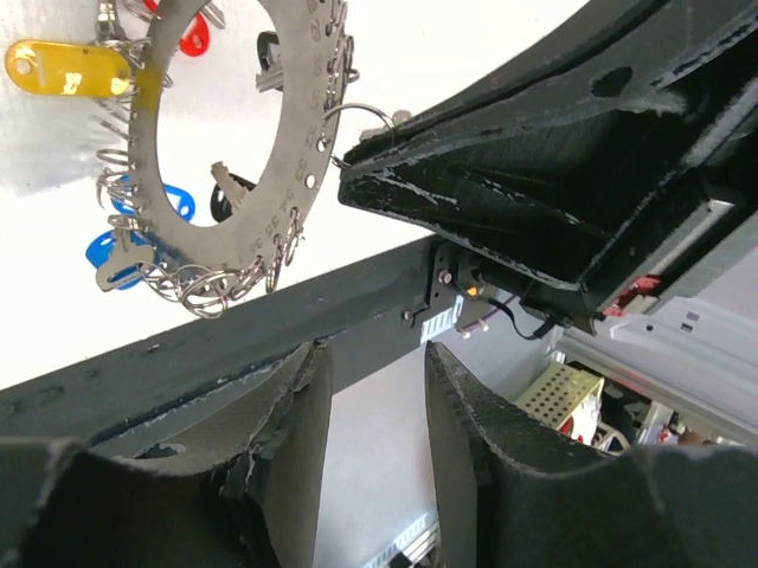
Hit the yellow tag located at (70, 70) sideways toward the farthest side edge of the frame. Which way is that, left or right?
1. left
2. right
2. right

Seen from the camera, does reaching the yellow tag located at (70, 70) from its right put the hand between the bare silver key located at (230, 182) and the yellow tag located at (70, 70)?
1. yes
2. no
1. yes

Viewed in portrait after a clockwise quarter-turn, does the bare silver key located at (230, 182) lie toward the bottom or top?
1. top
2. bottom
1. top

